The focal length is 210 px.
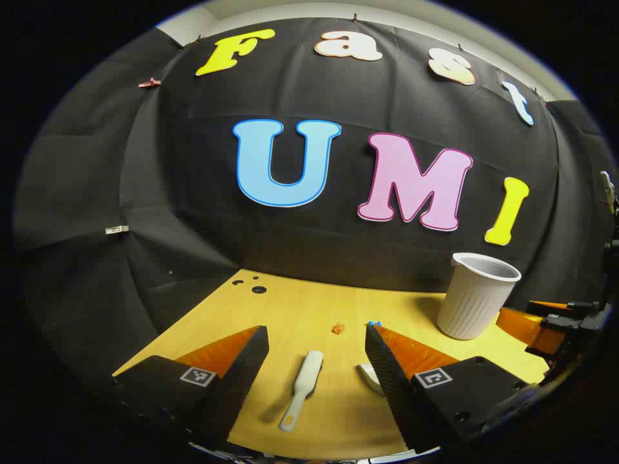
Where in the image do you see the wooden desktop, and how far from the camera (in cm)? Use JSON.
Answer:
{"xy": [302, 309], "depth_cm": 58.7}

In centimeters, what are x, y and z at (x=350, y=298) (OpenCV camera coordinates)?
(14.2, 26.1, 67.3)

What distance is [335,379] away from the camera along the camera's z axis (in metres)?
0.325

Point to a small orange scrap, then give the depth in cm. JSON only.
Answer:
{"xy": [339, 328], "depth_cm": 49.6}

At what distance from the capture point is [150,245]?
1.975 feet

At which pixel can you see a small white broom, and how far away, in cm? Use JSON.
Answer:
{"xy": [302, 390], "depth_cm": 26.0}

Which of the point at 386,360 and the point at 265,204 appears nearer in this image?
the point at 386,360

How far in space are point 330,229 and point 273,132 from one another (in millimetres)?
388

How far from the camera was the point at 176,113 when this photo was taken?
545 mm

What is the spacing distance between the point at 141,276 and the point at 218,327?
409mm

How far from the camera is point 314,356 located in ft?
1.176

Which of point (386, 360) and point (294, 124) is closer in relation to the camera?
point (386, 360)

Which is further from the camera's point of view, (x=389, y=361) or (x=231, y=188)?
(x=231, y=188)

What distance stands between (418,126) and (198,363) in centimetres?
72.1

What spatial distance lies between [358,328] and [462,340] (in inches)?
13.36

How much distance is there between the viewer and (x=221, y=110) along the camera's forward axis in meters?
0.536

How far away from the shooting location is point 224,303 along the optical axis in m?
0.562

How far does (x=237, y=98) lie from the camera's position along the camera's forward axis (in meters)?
0.517

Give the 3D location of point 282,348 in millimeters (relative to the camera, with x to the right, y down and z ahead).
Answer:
(-65, 312, 411)

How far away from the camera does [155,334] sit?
50.2 centimetres
